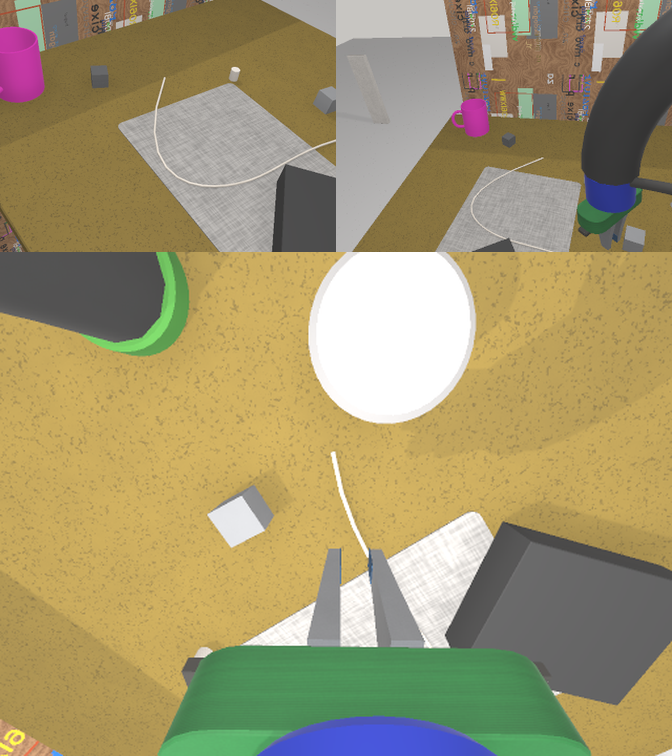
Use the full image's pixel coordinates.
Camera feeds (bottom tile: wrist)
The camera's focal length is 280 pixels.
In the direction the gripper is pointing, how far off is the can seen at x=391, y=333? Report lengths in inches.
Roughly 0.3 in.
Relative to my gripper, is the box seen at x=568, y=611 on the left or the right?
Right for the box seen at x=568, y=611.
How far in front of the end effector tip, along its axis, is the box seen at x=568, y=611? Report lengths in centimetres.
4.4 cm in the pointing direction.
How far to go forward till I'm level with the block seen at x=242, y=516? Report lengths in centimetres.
About 6.7 cm, forward only.
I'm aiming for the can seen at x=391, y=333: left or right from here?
Right for the can seen at x=391, y=333.
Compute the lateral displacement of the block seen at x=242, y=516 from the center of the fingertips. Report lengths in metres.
Estimate: 0.088 m left.
